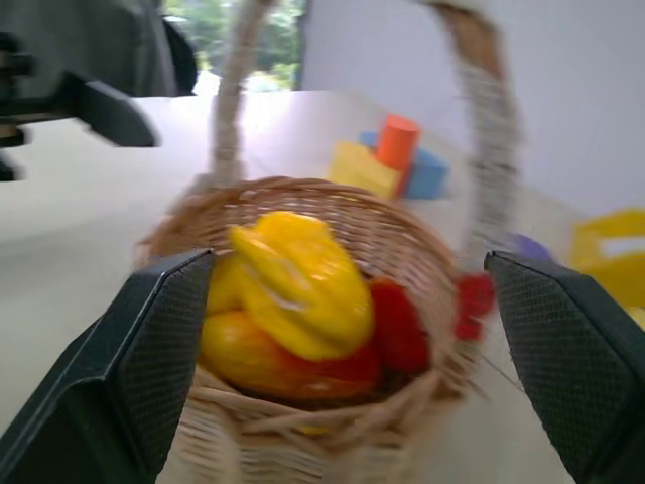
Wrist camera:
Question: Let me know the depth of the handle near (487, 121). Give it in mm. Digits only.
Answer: 126

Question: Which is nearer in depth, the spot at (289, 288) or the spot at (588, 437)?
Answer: spot at (588, 437)

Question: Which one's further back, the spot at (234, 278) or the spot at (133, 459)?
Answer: spot at (234, 278)

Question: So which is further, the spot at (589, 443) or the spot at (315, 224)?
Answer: spot at (315, 224)

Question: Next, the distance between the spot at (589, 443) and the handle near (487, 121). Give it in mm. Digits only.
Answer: 94

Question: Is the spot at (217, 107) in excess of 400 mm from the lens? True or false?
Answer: false

